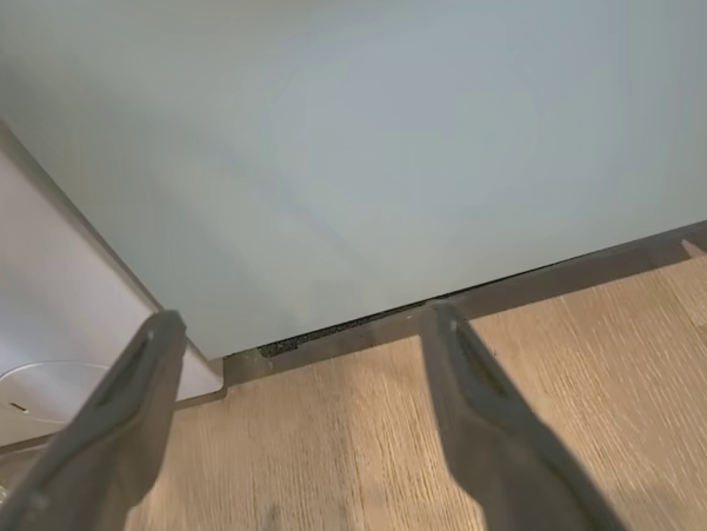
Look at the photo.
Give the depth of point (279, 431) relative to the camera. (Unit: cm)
About 49.3 centimeters
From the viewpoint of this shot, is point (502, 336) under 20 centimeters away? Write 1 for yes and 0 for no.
0
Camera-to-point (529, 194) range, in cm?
About 36.8 centimeters
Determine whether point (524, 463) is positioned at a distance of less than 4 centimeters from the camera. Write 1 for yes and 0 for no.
0
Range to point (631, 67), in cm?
About 30.4 centimeters
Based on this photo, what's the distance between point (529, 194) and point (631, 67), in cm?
About 9.3 centimeters
